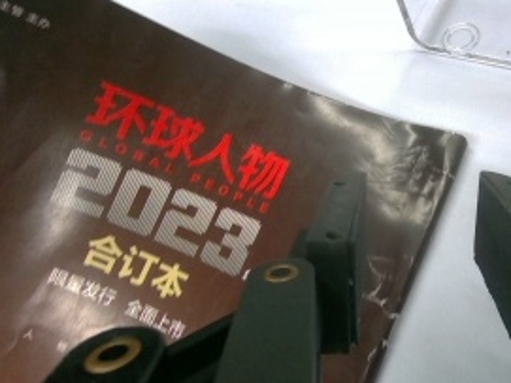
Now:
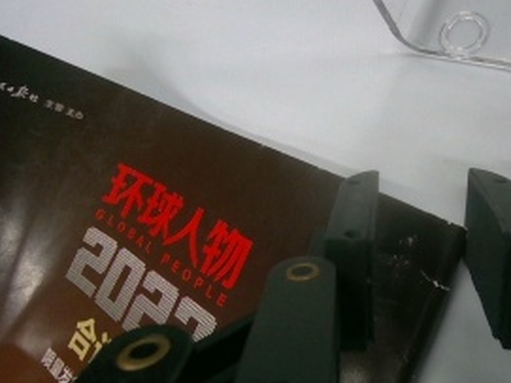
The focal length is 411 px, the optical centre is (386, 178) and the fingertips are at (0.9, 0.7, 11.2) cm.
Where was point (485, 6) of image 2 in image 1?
[477, 20]
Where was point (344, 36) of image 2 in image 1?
[369, 36]
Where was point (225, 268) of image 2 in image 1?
[264, 183]
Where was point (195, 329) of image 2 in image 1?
[237, 234]
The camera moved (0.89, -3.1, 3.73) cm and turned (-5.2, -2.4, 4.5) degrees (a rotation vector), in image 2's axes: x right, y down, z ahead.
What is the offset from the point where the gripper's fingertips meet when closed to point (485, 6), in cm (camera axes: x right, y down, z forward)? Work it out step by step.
Same point in image 1: (477, 20)
Lens distortion: small
With the camera's turn undone = (477, 20) rotated by (5.2, 2.4, -4.5) degrees = (485, -34)
Shift in y = -34 - 6 = -40 px
Pixels from centre = -34 - 178 = -212 px
Depth = (focal length * move down - pixels from centre * move ahead) / shift = (411 * (-3.1) - (-212) * 3.73) / (-40) = (-1274.1 - (-790.76)) / (-40) = -483.34 / (-40) = 12.1 cm
Right of the camera = (x - centre x) * depth / focal length = (485 - 386) * 12.1 / 411 = 2.9 cm
Down from the camera = (y - centre y) * depth / focal length = (6 - 178) * 12.1 / 411 = -5.1 cm
From the fingertips = (right, down, depth) - fingertips = (2.9, -5.1, 12.1) - (0.9, 0.7, 11.2) = (2.0, -5.8, 0.9) cm
Between the fingers? no
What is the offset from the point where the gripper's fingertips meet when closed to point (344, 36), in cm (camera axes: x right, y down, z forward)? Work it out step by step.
Same point in image 1: (369, 36)
Lens distortion: small
With the camera's turn undone = (369, 36) rotated by (5.2, 2.4, -4.5) degrees = (373, -6)
Shift in y = -6 - 36 = -42 px
Pixels from centre = -6 - 178 = -184 px
Depth = (focal length * move down - pixels from centre * move ahead) / shift = (411 * (-3.1) - (-184) * 3.73) / (-42) = (-1274.1 - (-686.32)) / (-42) = -587.78 / (-42) = 14.0 cm
Right of the camera = (x - centre x) * depth / focal length = (344 - 386) * 14.0 / 411 = -1.4 cm
Down from the camera = (y - centre y) * depth / focal length = (36 - 178) * 14.0 / 411 = -4.8 cm
From the fingertips = (right, down, depth) - fingertips = (-1.4, -4.8, 14.0) - (0.9, 0.7, 11.2) = (-2.3, -5.5, 2.8) cm
Between the fingers? no
